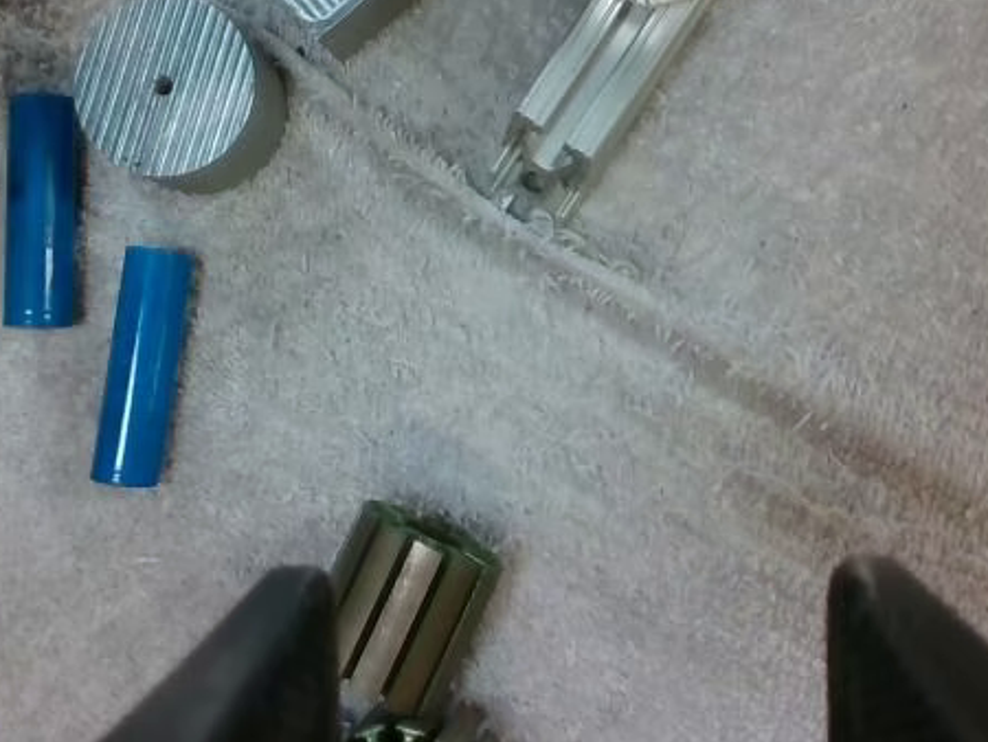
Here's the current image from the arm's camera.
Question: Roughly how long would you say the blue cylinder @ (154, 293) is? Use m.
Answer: around 0.063 metres

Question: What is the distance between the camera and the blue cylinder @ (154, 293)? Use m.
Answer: Estimated at 0.355 metres.

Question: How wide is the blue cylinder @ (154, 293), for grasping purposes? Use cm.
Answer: Probably around 1.7 centimetres.

